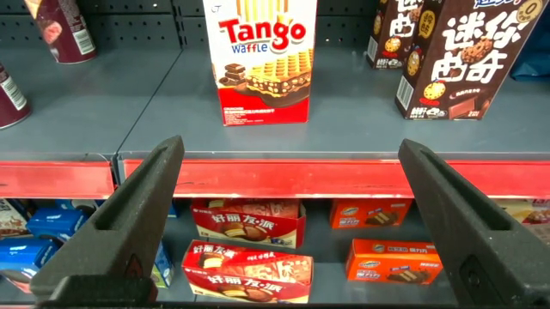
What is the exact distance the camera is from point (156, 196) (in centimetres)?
9.3

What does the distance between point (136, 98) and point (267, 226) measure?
1.228 feet

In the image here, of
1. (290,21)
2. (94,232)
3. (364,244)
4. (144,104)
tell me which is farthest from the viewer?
(364,244)

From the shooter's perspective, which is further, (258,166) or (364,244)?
(364,244)

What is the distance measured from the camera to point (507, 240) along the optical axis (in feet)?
0.239

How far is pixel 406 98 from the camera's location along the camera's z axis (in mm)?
336

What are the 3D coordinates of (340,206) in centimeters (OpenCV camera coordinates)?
(15.3, 11.8, 65.7)

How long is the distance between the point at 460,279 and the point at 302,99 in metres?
0.262

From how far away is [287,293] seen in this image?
0.519m

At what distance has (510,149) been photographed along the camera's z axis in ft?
0.995

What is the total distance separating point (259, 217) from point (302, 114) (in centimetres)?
33.3

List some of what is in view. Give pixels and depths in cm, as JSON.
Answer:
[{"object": "wafer box", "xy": [261, 58], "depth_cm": 28.7}]

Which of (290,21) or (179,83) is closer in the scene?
(290,21)

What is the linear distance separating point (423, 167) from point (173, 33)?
1.612 ft

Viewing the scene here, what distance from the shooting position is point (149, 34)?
482 mm

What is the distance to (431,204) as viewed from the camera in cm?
9.9

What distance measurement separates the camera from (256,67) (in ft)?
0.958

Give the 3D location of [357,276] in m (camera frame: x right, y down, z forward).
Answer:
(0.176, 0.258, 0.599)
